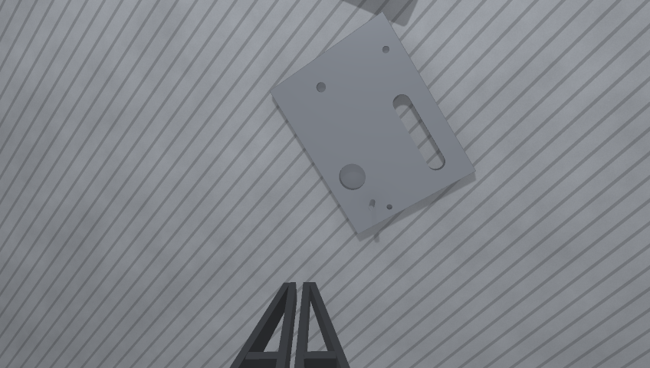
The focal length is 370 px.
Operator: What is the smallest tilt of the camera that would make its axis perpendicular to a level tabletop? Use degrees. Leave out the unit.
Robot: 15
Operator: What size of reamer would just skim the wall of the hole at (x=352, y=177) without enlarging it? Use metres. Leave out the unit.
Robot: 0.023
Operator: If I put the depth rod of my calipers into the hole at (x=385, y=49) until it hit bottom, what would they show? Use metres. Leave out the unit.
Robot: 0.003
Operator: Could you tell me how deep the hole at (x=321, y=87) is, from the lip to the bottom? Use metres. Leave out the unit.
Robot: 0.005
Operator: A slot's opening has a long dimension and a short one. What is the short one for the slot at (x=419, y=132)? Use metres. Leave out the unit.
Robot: 0.014
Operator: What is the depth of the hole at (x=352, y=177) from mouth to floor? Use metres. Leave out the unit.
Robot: 0.007
